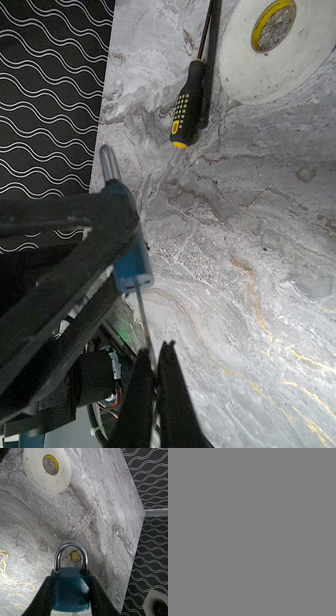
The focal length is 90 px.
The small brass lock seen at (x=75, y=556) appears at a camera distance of 28.5 centimetres.
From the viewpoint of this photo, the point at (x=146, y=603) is 14.2 centimetres away.
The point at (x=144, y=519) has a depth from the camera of 79.7 centimetres.
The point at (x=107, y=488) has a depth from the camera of 38.4 centimetres.
